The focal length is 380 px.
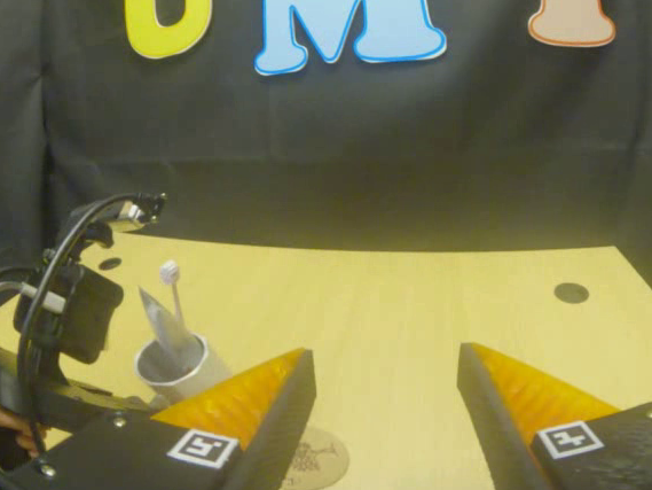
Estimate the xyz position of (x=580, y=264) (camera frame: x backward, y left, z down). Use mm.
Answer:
(-494, -406, 51)

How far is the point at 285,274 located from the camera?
2.015 feet

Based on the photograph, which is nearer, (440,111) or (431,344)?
(431,344)

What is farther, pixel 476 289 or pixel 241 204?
pixel 241 204

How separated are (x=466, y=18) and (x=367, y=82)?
197 millimetres

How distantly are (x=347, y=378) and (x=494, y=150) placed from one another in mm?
427

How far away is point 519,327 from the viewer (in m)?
0.400

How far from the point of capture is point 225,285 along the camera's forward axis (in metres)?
0.597

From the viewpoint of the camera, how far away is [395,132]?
0.554 meters

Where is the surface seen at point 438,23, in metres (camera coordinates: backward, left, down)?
(-0.432, -0.157, -0.368)

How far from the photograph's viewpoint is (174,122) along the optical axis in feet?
2.357

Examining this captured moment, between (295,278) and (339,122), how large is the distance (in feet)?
0.994

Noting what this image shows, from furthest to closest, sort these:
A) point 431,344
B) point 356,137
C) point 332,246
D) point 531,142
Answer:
point 332,246 → point 356,137 → point 531,142 → point 431,344

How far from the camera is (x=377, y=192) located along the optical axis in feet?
2.038

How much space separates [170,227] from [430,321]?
0.674 meters

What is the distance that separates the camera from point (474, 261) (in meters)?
0.574

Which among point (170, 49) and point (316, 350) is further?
point (170, 49)

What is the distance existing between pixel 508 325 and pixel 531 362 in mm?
78

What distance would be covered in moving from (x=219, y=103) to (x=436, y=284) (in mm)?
556

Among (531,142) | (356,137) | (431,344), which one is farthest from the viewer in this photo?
(356,137)

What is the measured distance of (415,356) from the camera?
0.389 metres

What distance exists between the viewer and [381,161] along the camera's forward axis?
1.935 ft

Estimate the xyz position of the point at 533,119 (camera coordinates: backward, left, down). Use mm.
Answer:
(-461, -311, -208)
